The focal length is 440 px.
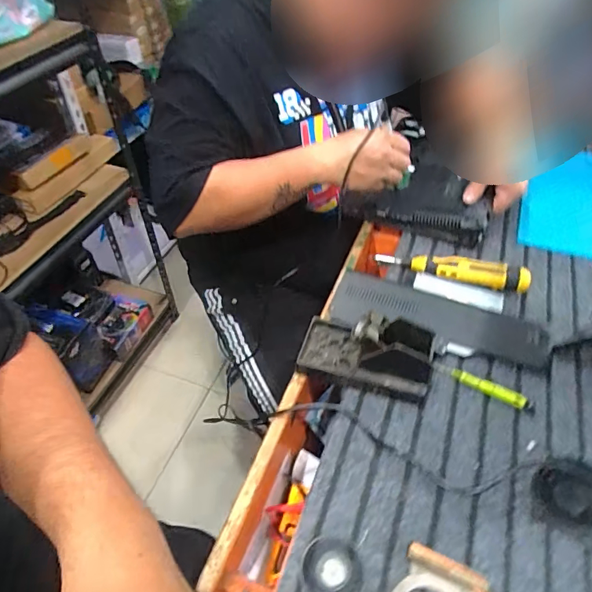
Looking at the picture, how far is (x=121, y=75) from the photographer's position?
138.9 cm

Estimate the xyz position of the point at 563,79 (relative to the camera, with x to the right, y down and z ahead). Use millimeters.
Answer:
(689, -556, 1137)

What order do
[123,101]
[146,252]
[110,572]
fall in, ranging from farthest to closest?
[146,252], [123,101], [110,572]

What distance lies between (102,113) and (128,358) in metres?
0.74

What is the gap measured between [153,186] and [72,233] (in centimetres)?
53.1

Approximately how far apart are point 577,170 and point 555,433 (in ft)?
2.05

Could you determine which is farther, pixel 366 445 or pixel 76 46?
pixel 76 46

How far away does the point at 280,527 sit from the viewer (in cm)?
53.6

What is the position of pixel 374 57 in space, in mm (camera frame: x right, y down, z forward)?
(148, -451, 837)

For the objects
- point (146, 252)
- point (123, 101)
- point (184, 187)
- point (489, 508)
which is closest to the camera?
point (489, 508)

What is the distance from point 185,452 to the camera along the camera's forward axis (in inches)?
51.75

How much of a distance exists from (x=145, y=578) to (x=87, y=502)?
0.05 metres

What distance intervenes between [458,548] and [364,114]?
2.345 ft

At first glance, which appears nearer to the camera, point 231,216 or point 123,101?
point 231,216

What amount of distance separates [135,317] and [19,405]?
118.2cm

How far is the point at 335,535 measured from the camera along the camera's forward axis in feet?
1.43

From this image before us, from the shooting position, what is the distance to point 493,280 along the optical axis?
25.17 inches

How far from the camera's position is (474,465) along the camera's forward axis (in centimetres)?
48.2

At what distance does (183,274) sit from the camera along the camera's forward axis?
1.73m

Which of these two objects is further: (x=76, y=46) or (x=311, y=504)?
(x=76, y=46)

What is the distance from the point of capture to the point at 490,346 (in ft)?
1.91

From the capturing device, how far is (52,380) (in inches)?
12.56

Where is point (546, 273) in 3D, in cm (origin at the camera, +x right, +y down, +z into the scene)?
(38.7, -3.4, 68.3)
